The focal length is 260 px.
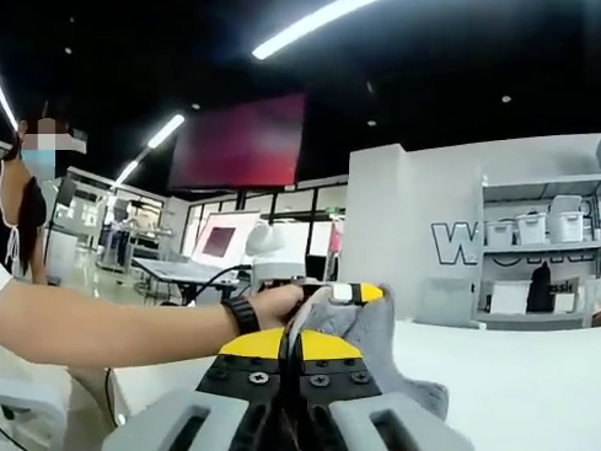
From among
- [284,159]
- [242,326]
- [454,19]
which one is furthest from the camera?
[454,19]

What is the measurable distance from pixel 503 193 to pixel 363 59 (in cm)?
184.4

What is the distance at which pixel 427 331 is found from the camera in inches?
35.66

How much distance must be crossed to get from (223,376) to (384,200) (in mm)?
3000

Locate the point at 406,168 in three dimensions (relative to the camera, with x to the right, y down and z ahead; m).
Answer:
(1.288, -0.667, 2.915)

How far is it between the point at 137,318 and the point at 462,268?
9.471 ft

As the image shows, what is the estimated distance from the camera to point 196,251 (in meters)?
0.985

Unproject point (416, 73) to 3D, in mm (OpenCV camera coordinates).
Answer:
(1148, -1447, 2019)

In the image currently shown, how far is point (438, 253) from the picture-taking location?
8.419 ft

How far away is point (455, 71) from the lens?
1.834 m

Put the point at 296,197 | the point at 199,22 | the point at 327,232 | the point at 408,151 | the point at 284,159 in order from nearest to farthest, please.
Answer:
the point at 284,159 < the point at 199,22 < the point at 408,151 < the point at 327,232 < the point at 296,197

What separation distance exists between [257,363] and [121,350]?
17.1cm

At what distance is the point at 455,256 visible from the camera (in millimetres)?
2434

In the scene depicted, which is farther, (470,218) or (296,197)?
(296,197)

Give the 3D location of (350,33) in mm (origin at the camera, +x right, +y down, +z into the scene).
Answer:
(472, -1659, 1785)

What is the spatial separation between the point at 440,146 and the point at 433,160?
20.9 cm

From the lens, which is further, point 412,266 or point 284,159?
point 412,266

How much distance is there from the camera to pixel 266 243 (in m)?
0.331

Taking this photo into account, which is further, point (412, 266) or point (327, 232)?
point (327, 232)

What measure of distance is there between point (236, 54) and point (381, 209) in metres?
2.300

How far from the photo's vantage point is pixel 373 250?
2832 millimetres

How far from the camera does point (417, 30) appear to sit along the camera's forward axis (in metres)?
1.563

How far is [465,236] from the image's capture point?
2399 mm
